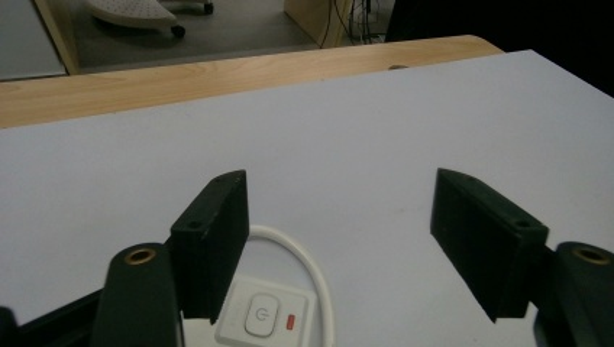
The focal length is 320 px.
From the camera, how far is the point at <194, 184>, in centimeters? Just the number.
22.2
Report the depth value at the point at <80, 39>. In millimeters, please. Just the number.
1418
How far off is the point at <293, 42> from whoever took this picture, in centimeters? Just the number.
170.3
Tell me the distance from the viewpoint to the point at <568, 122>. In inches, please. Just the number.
14.4
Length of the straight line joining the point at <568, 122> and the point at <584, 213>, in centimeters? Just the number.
15.5
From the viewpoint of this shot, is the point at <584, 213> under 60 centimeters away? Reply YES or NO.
YES.
